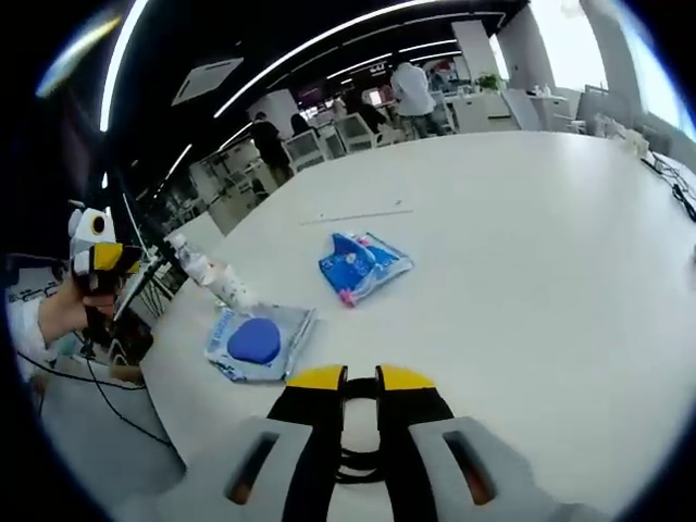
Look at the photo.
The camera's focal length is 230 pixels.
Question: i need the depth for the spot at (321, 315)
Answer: 30.8 cm.

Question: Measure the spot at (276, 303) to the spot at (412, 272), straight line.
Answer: 22.4 cm.

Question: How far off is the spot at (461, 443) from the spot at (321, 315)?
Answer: 27.6 cm.

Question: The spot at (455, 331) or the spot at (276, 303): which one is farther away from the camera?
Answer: The spot at (276, 303).

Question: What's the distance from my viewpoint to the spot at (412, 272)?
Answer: 30.6 cm.

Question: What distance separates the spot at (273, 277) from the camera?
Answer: 42.9 cm.

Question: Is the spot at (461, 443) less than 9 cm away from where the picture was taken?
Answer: Yes.

